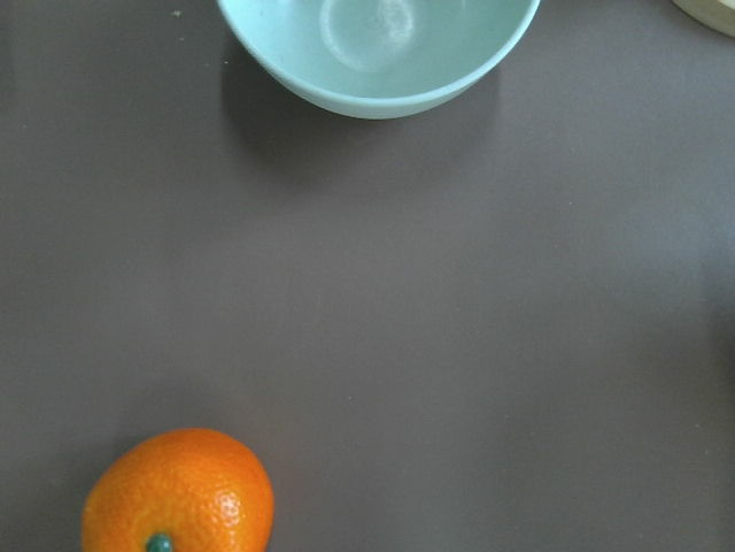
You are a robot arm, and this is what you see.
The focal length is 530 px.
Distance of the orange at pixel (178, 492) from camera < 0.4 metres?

yes

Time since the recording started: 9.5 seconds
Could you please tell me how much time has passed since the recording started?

9.5 seconds

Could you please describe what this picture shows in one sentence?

The picture shows a dark grey surface with a pale turquoise bowl at the top, an orange citrus fruit at the bottom left, and the edge of a rounded beige object in the top right corner.

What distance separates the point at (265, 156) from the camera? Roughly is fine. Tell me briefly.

Roughly 0.26 metres.

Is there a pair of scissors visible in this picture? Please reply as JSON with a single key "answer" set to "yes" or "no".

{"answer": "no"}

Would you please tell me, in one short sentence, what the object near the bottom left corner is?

It is an orange citrus fruit, such as a mandarin.

